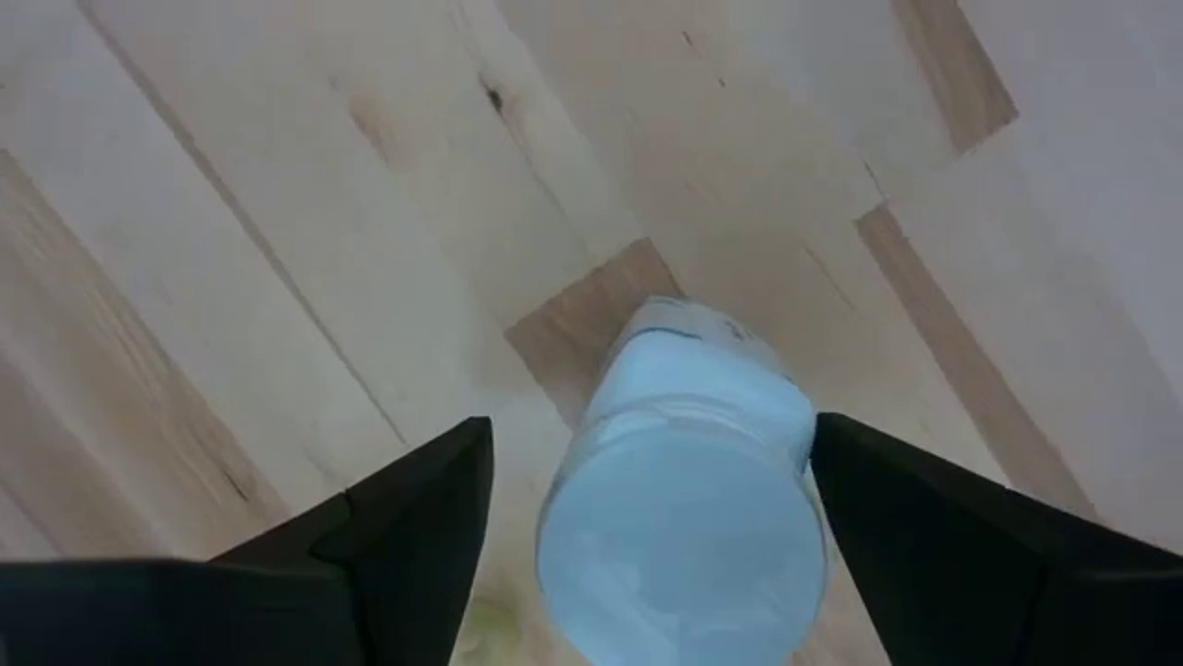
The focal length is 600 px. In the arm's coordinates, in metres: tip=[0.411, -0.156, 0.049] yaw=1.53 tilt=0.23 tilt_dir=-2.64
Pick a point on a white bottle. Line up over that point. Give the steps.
White bottle: pixel (684, 544)
Going straight down, the gripper lands at: (652, 444)
Offset right in the picture ≈ 0.005 m
Offset up in the picture ≈ -0.004 m
Picture right, in the arm's axes = (cos(yaw), sin(yaw)) = (cos(1.53), sin(1.53)) = (0.041, 0.999)
Picture up, in the arm's axes = (-sin(yaw), cos(yaw)) = (-0.999, 0.041)
Move = offset right × picture right + offset up × picture up = 0.005 × (0.041, 0.999) + (-0.004) × (-0.999, 0.041) = (0.004, 0.005) m
New position = tip + move = (0.411, -0.156) + (0.004, 0.005) = (0.415, -0.151) m
Distance to move = √(0.004² + 0.005²) = 0.006 m
Already lined up (within 0.02 m)? 0.006 < 0.02, so yes
